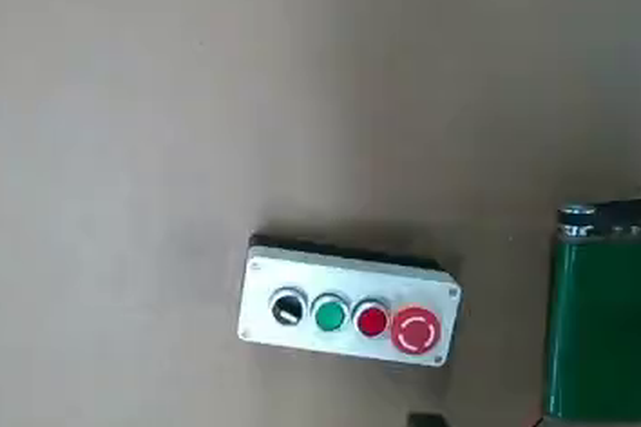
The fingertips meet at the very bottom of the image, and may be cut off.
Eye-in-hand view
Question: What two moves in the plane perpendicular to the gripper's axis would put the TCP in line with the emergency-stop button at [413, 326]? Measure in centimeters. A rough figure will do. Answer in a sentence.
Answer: The gripper should go 13 centimetres to the right and 10 centimetres down.

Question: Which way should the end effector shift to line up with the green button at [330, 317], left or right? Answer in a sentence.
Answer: I'm going with right.

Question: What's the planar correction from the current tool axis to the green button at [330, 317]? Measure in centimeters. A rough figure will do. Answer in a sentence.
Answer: To line the gripper up with the green button at [330, 317] in its own frame, it should move 7 centimetres to the right and 9 centimetres down.

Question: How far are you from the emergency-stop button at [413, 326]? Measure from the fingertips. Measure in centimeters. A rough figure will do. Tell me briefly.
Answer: About 41 centimetres from the emergency-stop button at [413, 326].

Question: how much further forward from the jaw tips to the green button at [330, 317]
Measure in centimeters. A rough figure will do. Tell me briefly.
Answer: About 39 centimetres.

